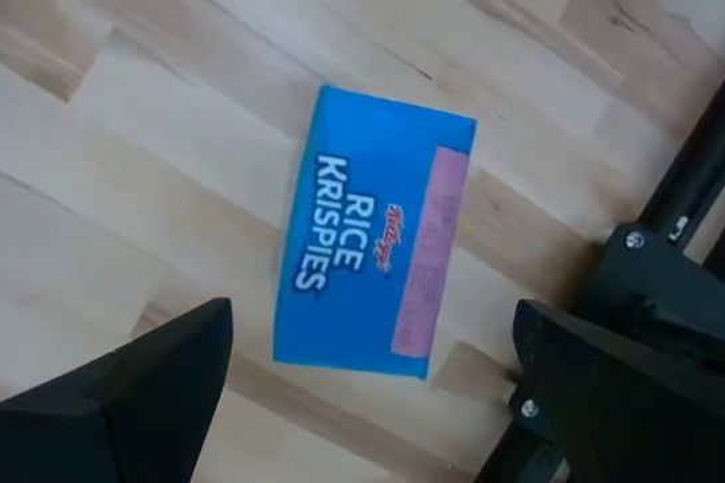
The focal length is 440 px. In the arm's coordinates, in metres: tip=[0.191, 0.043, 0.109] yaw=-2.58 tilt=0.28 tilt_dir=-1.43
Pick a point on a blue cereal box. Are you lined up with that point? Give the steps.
Blue cereal box: pixel (376, 205)
Where the gripper would land: (376, 316)
Gap right in the picture ≈ -0.001 m
Gap up in the picture ≈ 0.028 m
Picture right, in the arm's axes = (cos(yaw), sin(yaw)) = (cos(-2.58), sin(-2.58)) = (-0.846, -0.533)
Picture up, in the arm's axes = (-sin(yaw), cos(yaw)) = (0.533, -0.846)
Move = gap right * picture right + gap up * picture up = -0.001 * (-0.846, -0.533) + 0.028 * (0.533, -0.846) = (0.016, -0.023) m
New position = tip + move = (0.191, 0.043) + (0.016, -0.023) = (0.207, 0.020) m
Length of the move = sqrt(0.016^2 + (-0.023)^2) = 0.028 m
Lined up (within 0.02 m)? 0.028 >= 0.02, so no
